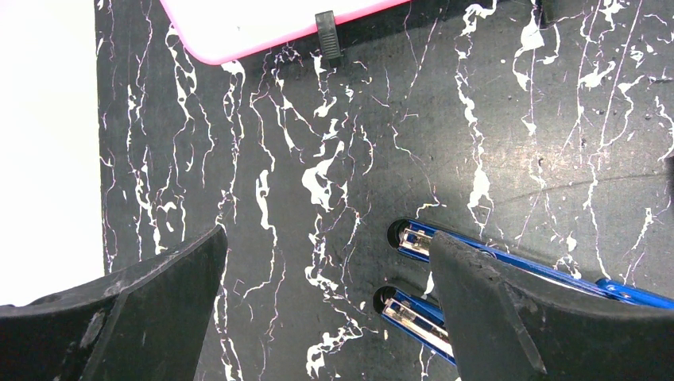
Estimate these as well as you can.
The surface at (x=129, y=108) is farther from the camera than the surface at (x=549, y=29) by 12.8 cm.
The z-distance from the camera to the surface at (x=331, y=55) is 24.2 cm.
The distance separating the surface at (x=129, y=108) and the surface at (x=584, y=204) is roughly 41.6 cm.
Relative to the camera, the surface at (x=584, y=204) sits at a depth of 22.5 cm.
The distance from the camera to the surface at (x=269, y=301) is 30.6 cm.
